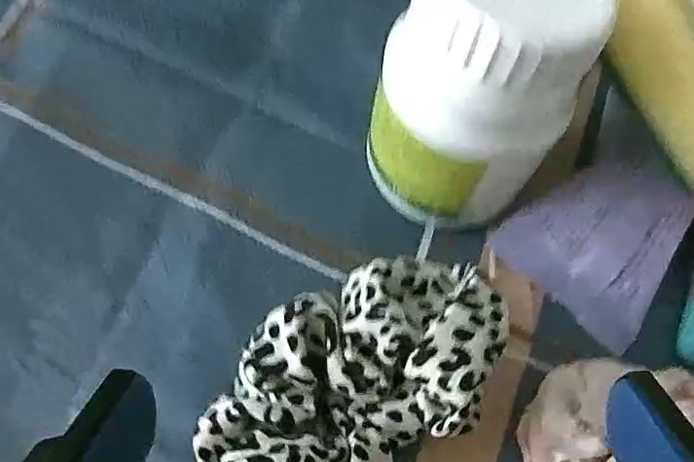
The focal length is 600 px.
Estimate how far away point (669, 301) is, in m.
0.206
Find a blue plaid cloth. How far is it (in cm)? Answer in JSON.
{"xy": [108, 149], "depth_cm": 20.4}
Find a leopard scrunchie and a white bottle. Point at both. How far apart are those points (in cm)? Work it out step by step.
Leopard scrunchie: at (351, 392), depth ≈ 15.5 cm
White bottle: at (488, 71), depth ≈ 13.6 cm
Difference across the image ≈ 8.7 cm
Depth difference = 15.5 − 13.6 = 1.9 cm
Straight-line distance = √(difference across the image² + depth difference²) = √(8.7² + 1.9²) = 8.9 cm
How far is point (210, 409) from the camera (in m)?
0.155
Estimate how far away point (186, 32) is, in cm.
23.1
